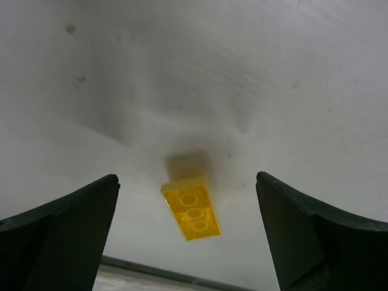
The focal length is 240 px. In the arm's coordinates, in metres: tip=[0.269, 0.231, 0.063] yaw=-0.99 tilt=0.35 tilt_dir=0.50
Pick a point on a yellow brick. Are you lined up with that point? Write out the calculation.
Yellow brick: at (192, 207)
Going straight down, the gripper lands at: (186, 150)
Offset right in the image ≈ 0.003 m
Offset up in the image ≈ -0.041 m
Image right, in the arm's axes = (cos(yaw), sin(yaw)) = (cos(-0.99), sin(-0.99)) = (0.549, -0.836)
Image up, in the arm's axes = (-sin(yaw), cos(yaw)) = (0.836, 0.549)
Move = offset right * image right + offset up * image up = 0.003 * (0.549, -0.836) + (-0.041) * (0.836, 0.549) = (-0.033, -0.025) m
Target = tip + move = (0.269, 0.231) + (-0.033, -0.025) = (0.236, 0.206) m
Distance to move = sqrt((-0.033)^2 + (-0.025)^2) = 0.041 m
Lined up (within 0.02 m)? 0.041 >= 0.02, so no
